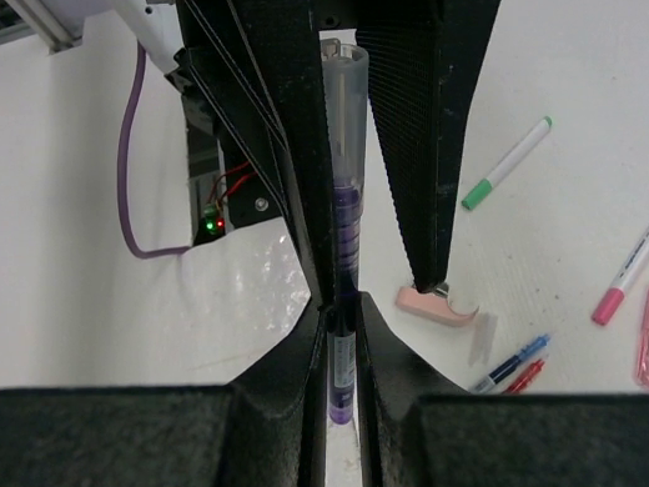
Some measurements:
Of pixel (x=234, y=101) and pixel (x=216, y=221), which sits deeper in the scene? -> Pixel (x=216, y=221) is the more distant one.
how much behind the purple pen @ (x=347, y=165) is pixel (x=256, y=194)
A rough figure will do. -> Looks like 39 cm.
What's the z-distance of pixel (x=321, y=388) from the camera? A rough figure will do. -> Close to 8 cm.
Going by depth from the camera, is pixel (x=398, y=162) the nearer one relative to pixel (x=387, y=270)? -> Yes.
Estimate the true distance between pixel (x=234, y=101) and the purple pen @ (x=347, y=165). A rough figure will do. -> Estimated: 4 cm.
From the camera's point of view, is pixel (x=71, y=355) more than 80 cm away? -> No.
